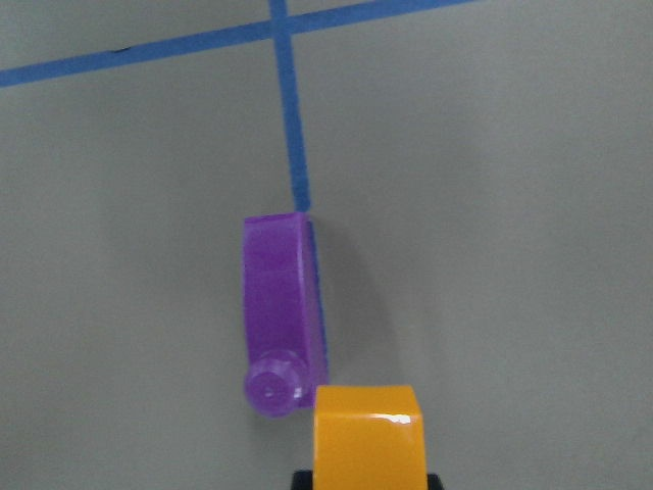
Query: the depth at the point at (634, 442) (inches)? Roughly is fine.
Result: Roughly 9 in.
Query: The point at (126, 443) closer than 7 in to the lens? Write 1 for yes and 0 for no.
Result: 0
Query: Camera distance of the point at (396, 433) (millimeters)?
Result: Approximately 133 mm.
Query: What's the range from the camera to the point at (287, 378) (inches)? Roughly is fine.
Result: 8 in.
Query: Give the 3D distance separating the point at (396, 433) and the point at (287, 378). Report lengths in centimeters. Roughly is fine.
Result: Looks like 8 cm.
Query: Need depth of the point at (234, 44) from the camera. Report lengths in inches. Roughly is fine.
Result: About 10 in from the camera.
